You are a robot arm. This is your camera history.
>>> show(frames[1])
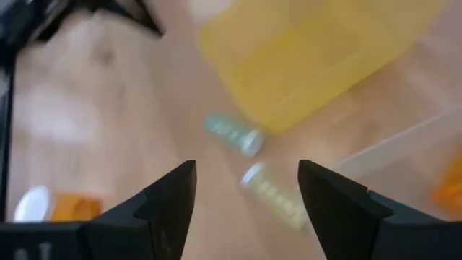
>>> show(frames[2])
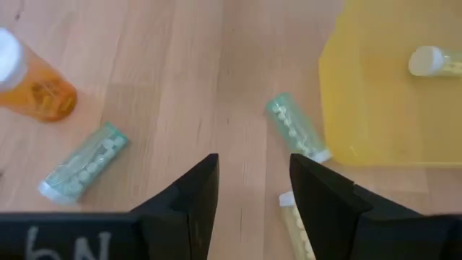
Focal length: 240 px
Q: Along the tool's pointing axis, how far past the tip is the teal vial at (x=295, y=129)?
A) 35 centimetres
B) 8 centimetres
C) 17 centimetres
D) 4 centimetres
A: B
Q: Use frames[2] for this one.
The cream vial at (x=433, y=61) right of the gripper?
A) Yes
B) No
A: A
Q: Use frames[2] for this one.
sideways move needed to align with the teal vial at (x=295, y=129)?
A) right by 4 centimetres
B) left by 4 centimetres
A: A
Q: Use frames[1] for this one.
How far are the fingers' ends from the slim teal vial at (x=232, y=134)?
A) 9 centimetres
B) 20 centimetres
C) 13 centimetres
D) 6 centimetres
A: C
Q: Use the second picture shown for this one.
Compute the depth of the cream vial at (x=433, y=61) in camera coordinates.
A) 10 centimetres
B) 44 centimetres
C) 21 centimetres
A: C
